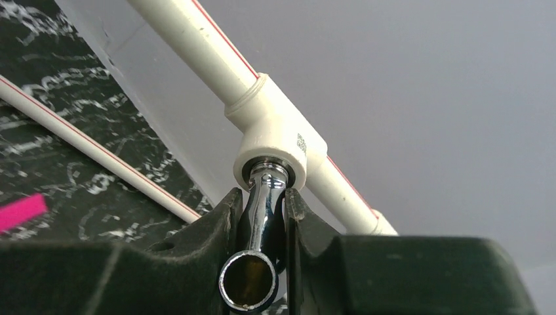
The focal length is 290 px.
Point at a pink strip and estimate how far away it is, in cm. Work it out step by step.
Location: (21, 210)
Edge pixels: (16, 201), (25, 221)
Size in the image = sqrt((25 - 16)^2 + (221 - 201)^2) = 22 px
Actual size: about 2.7 cm
Distance = focal length * actual size / size in the image = 290 * 2.7 / 22 = 35.6 cm
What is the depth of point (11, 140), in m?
0.386
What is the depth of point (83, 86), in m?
0.514
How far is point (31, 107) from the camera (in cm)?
40.7
